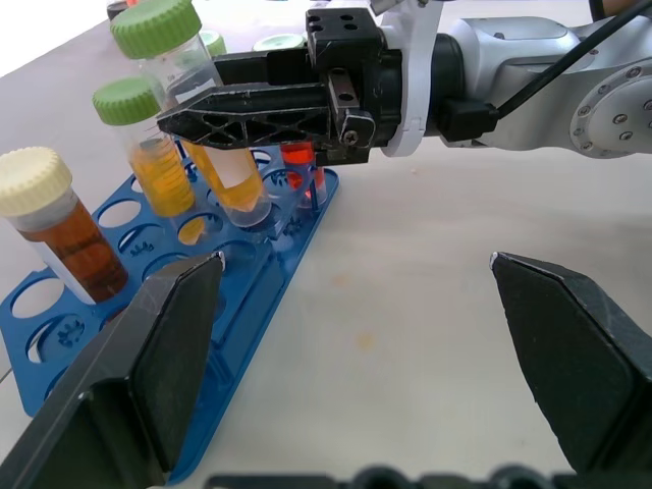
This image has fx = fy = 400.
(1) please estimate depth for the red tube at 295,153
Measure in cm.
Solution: In camera coordinates, the red tube at 295,153 has a depth of 27.8 cm.
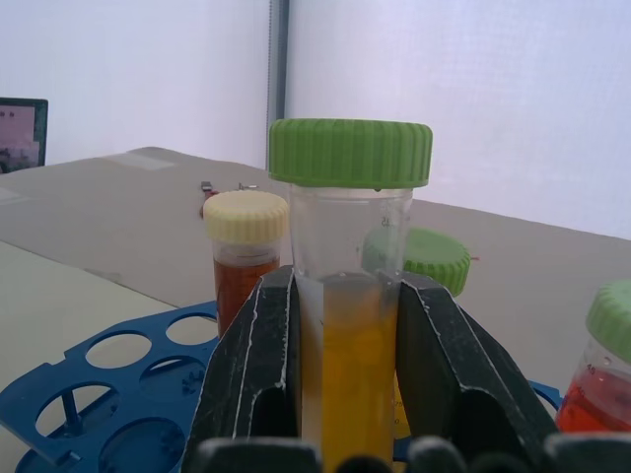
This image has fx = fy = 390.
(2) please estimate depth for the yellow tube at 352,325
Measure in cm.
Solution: In camera coordinates, the yellow tube at 352,325 has a depth of 7.8 cm.
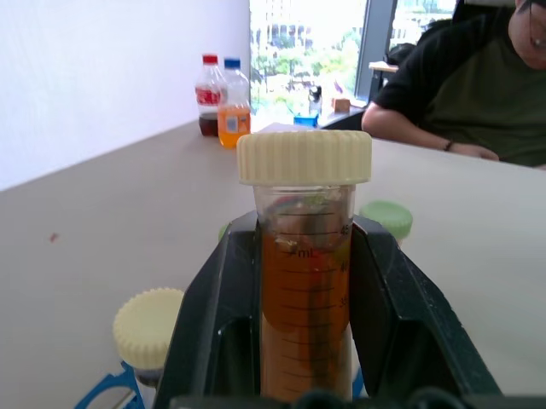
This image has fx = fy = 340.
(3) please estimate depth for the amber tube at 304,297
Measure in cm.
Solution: In camera coordinates, the amber tube at 304,297 has a depth of 8.3 cm.
